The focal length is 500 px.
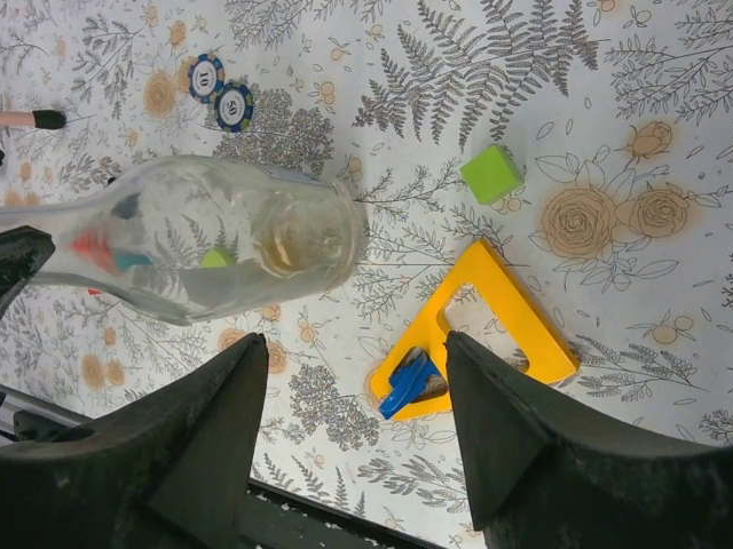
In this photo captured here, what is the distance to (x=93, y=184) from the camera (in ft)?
1.632

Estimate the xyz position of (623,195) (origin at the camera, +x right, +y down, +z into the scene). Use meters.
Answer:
(0.143, -0.044, 0.277)

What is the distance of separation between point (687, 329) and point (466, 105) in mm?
182

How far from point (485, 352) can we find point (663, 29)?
24.2 centimetres

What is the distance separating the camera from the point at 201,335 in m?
0.446

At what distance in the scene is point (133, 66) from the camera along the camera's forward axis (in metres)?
0.452

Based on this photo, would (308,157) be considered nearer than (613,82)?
No

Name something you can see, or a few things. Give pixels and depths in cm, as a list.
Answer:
- table [355,343]: 36.9 cm

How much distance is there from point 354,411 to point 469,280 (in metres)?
0.141

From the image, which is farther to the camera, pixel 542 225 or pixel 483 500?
pixel 542 225

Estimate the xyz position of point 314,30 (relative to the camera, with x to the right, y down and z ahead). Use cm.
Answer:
(-3.8, -17.7, 35.9)

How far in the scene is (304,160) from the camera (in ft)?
1.227

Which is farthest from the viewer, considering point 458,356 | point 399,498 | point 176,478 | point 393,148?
point 399,498

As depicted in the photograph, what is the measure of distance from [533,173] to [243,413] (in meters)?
0.241

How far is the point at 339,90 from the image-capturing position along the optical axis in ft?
1.162

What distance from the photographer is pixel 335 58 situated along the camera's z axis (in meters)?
0.354

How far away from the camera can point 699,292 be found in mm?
265

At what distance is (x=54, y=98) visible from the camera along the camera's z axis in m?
0.513
